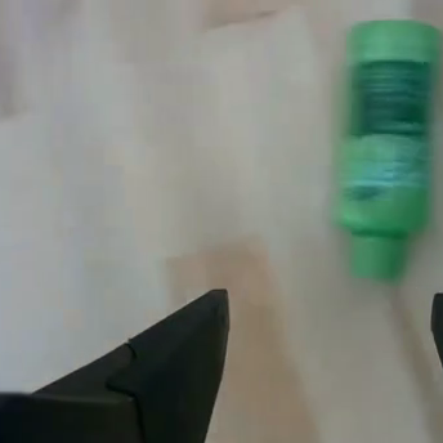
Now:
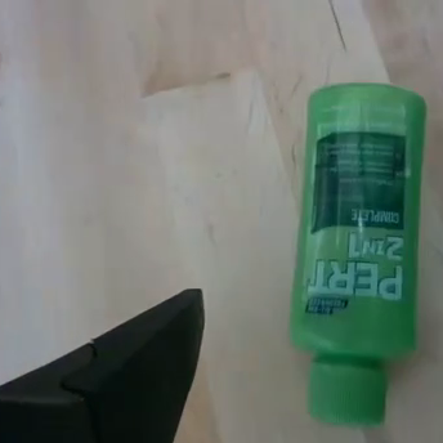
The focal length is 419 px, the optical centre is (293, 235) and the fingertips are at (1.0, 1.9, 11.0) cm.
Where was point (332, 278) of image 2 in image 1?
[368, 172]
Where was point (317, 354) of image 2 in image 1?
[355, 229]
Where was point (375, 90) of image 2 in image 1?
[402, 25]
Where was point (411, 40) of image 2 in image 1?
out of view
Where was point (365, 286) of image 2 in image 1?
[392, 178]
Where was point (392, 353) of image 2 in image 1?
[411, 228]
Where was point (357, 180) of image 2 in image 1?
[386, 99]
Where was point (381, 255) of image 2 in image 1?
[406, 156]
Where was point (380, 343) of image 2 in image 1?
[402, 220]
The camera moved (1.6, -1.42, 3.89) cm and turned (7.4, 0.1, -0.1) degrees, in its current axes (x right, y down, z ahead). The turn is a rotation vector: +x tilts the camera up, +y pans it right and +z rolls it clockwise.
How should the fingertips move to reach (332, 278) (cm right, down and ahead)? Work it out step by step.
Match in image 1: (368, 172)
Lens distortion: small
Corrected for the turn = (368, 172) rotated by (-7.4, -0.1, 0.1) degrees = (366, 227)
Parallax in y = 227 - 278 = -51 px
Pixels from centre = 227 - 235 = -8 px
Depth = (focal length * move down - pixels from centre * move ahead) / parallax = (419 * (-1.42) - (-8) * 3.89) / (-51) = (-594.98 - (-31.12)) / (-51) = -563.86 / (-51) = 11.1 cm
Right of the camera = (x - centre x) * depth / focal length = (332 - 293) * 11.1 / 419 = 1.0 cm
Down from the camera = (y - centre y) * depth / focal length = (278 - 235) * 11.1 / 419 = 1.1 cm
Offset = (right, down, depth) - fingertips = (1.0, 1.1, 11.1) - (1.0, 1.9, 11.0) = (0.0, -0.8, 0.1) cm
Would the fingertips close on that exact spot? yes
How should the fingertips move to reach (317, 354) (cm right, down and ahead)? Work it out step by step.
Match in image 1: (355, 229)
Lens distortion: small
Corrected for the turn = (355, 229) rotated by (-7.4, -0.1, 0.1) degrees = (355, 283)
Parallax in y = 283 - 354 = -71 px
Pixels from centre = 283 - 235 = 48 px
Depth = (focal length * move down - pixels from centre * move ahead) / parallax = (419 * (-1.42) - 48 * 3.89) / (-71) = (-594.98 - 186.72) / (-71) = -781.7 / (-71) = 11.0 cm
Right of the camera = (x - centre x) * depth / focal length = (317 - 293) * 11.0 / 419 = 0.6 cm
Down from the camera = (y - centre y) * depth / focal length = (354 - 235) * 11.0 / 419 = 3.1 cm
Offset = (right, down, depth) - fingertips = (0.6, 3.1, 11.0) - (1.0, 1.9, 11.0) = (-0.4, 1.2, 0.0) cm
Would the fingertips close on that exact spot? maybe
